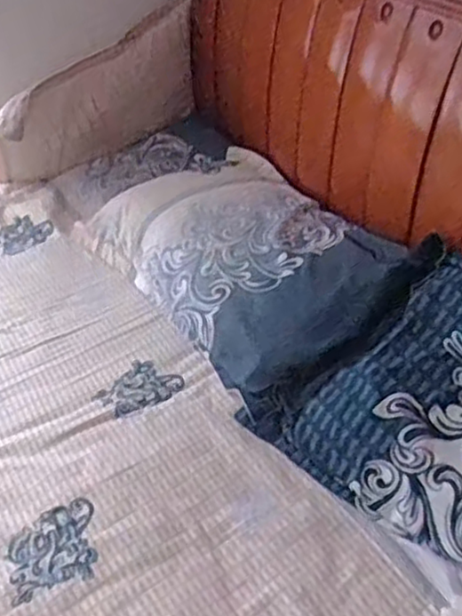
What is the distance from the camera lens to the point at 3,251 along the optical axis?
163.0 cm

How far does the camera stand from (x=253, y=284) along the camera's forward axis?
1.268 meters

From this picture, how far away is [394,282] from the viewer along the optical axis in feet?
3.924

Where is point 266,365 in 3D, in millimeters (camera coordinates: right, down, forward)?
(59, 95, 1149)

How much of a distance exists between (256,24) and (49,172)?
632 millimetres

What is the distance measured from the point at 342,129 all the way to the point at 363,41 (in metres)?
0.169

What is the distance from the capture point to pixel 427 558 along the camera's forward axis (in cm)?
94.2

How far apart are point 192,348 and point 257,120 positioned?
678 mm

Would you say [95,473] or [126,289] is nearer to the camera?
[95,473]

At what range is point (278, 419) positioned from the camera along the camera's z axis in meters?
1.115

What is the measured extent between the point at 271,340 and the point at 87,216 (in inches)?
28.62

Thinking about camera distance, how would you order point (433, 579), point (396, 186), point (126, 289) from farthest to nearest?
point (126, 289), point (396, 186), point (433, 579)

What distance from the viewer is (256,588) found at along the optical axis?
0.941m

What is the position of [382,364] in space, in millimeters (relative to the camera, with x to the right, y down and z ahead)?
(240, 89, 1108)

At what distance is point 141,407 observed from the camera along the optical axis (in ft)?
3.895

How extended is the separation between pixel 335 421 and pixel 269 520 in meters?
0.178

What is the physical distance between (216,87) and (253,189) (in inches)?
15.32

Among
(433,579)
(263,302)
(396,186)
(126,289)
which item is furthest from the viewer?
(126,289)

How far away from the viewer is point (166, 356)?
1.289m

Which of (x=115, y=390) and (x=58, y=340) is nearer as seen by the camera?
(x=115, y=390)

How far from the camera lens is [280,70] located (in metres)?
1.595

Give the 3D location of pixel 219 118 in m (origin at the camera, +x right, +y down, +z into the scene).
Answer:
(-0.029, -0.488, 1.813)

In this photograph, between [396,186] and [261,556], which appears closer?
[261,556]
